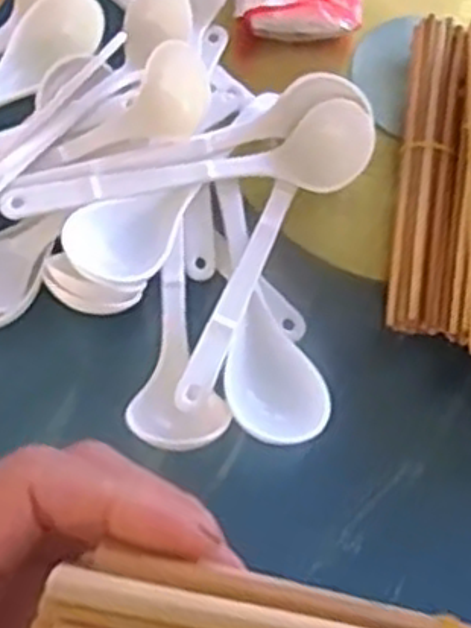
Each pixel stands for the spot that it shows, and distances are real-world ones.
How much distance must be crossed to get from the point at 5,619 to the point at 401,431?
21.06 inches

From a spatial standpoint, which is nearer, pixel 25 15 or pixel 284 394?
pixel 284 394

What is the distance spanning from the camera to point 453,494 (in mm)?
742

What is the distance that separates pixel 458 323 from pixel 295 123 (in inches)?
7.77

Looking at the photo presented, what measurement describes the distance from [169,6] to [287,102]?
124mm

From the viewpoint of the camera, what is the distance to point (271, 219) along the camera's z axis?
28.83 inches

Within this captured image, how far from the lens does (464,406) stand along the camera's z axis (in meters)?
0.76

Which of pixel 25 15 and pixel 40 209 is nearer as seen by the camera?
pixel 40 209

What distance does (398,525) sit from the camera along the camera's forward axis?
0.73 metres

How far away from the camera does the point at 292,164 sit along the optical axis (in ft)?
2.43

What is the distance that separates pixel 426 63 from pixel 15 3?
0.35 m

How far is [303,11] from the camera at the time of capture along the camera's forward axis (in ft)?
2.54

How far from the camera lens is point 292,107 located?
0.74 metres

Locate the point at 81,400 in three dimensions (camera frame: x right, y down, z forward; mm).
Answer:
(-117, 65, 731)

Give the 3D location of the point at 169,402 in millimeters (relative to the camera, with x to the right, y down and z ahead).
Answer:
(-46, 60, 672)

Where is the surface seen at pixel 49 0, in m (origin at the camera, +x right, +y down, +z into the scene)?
(-0.155, -0.260, 0.768)

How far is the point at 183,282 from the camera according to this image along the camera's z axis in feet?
2.33

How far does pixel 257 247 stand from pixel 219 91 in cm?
13.0

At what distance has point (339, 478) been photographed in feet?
2.42

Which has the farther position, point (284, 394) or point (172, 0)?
point (172, 0)

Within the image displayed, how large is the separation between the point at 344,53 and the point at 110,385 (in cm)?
35.8
